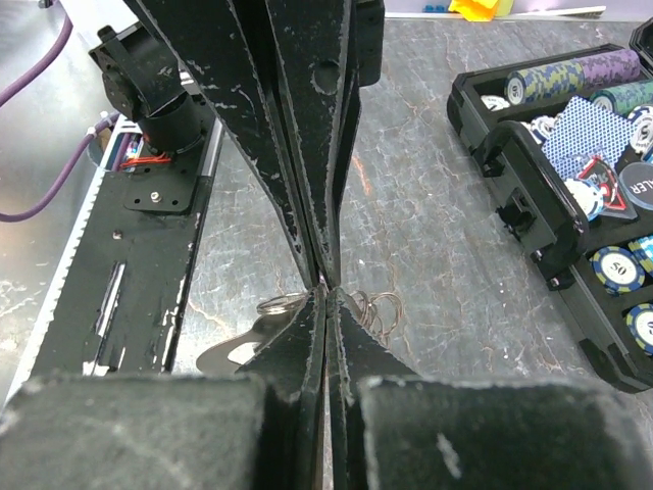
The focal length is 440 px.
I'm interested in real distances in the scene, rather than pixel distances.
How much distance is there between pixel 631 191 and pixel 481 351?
0.19 m

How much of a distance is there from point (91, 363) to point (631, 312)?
0.44m

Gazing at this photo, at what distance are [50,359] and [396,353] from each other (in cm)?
29.9

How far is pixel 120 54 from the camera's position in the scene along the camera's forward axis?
35.7cm

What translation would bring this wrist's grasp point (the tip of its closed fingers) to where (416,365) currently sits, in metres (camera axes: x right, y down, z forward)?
(0.077, 0.085, 0.223)

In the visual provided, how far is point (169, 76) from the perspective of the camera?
1.275ft

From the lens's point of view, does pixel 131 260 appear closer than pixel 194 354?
No

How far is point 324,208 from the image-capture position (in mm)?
142

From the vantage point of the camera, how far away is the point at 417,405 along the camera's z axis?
0.03 meters

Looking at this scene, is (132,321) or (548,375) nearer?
(548,375)

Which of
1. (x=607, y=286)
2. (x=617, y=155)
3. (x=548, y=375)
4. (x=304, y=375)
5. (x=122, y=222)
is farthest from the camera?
(x=122, y=222)

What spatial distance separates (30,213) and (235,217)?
189 mm

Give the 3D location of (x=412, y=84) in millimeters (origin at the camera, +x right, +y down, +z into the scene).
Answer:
(105, -196, 535)

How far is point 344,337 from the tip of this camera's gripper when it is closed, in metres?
0.05

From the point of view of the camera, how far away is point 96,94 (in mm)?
544

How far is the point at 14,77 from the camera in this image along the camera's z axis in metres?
0.56

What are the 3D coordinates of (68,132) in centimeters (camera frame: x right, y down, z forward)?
(-30.0, -13.1, 51.4)

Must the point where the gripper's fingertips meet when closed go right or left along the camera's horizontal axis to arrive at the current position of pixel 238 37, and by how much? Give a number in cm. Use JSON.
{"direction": "left", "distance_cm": 2.2}

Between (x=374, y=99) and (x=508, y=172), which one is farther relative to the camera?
(x=374, y=99)

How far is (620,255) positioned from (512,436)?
39.2cm

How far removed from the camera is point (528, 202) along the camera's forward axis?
0.38 m

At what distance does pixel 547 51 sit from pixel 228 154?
16.62 inches

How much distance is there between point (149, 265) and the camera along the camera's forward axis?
42.4 cm

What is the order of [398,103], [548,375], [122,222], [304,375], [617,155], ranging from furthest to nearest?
[398,103], [122,222], [617,155], [548,375], [304,375]

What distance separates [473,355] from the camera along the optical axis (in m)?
0.37

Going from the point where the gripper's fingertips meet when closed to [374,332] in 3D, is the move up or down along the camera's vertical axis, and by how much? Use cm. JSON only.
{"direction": "down", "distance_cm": 6.0}

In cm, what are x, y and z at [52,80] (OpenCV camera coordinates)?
(-34.6, -20.8, 55.8)
